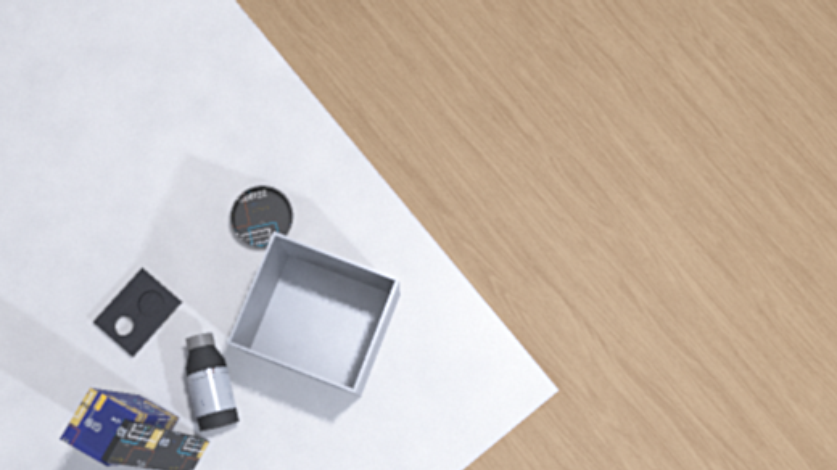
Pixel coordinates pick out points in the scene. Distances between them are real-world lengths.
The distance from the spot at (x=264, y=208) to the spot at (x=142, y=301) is 17 cm.
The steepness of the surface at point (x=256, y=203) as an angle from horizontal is 0°.
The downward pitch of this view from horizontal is 76°.
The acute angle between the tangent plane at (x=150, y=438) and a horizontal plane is 76°.
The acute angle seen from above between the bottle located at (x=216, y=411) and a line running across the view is 75°.
